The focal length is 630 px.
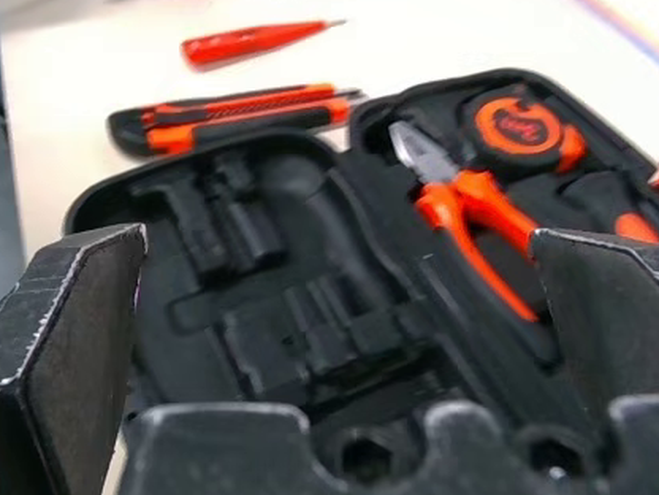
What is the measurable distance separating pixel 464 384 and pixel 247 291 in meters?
0.10

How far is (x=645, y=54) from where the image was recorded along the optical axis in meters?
0.45

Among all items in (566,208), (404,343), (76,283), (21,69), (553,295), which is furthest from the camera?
(21,69)

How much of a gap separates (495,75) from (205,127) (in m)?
0.17

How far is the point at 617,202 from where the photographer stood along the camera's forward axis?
32.1 centimetres

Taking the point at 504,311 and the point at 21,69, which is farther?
the point at 21,69

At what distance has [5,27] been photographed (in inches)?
16.63

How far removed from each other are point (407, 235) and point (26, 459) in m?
0.24

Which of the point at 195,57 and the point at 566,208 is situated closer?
the point at 566,208

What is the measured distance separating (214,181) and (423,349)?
0.446 feet

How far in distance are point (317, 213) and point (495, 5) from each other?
0.28m

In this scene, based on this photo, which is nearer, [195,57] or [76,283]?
[76,283]

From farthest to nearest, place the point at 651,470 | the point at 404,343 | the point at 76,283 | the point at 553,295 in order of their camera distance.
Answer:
the point at 404,343 > the point at 553,295 > the point at 76,283 > the point at 651,470

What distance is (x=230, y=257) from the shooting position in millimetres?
295

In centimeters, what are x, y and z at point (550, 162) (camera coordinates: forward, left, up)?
(33.7, -11.7, 4.5)

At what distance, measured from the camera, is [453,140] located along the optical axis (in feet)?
1.14

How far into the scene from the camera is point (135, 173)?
301mm

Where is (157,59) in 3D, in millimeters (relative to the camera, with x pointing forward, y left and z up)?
(411, 116, 126)

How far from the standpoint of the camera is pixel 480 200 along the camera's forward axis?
1.026ft

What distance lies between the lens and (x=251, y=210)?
12.32 inches

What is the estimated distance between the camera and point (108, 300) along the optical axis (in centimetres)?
8.1

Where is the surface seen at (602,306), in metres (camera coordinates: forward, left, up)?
(0.082, -0.035, -0.008)

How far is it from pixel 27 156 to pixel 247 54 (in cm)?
16.0
